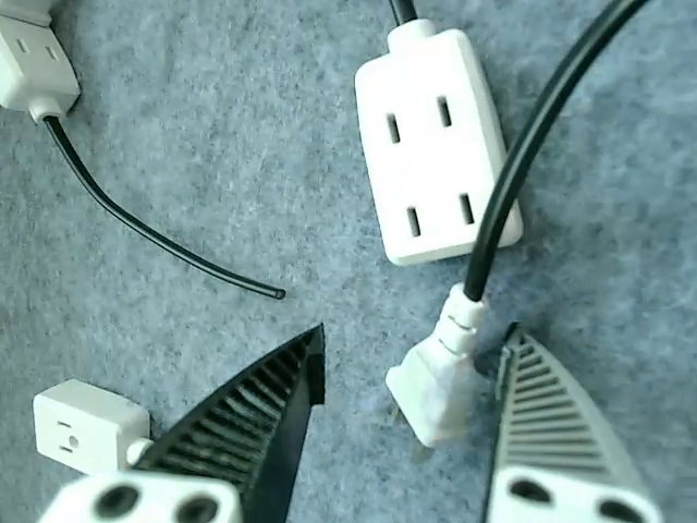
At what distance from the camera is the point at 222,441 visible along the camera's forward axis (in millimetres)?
87

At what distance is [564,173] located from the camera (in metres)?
0.112

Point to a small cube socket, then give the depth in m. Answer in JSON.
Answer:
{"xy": [76, 426], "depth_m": 0.206}

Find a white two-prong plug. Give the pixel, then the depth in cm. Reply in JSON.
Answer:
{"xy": [436, 386], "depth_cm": 11.7}

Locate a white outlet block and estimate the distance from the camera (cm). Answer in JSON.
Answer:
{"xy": [436, 147], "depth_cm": 10.7}

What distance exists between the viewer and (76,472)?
26.0 centimetres

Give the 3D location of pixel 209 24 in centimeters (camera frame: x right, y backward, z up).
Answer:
(-4.6, -16.3, 7.9)

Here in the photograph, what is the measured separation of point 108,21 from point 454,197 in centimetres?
16.5

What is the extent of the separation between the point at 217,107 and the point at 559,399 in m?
0.136

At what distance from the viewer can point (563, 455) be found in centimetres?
7.9

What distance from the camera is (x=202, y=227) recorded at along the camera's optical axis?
0.587 ft

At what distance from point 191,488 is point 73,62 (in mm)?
202

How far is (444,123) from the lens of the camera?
0.107 metres

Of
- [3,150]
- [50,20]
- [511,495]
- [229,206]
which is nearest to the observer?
[511,495]

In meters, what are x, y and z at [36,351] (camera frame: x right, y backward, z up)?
(-0.169, -0.267, -0.048)

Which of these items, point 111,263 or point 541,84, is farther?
point 111,263

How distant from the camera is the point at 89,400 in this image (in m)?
0.213

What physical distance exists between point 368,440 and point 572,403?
0.076 m

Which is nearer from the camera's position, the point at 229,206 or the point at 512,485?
the point at 512,485

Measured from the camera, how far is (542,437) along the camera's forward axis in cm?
8.4
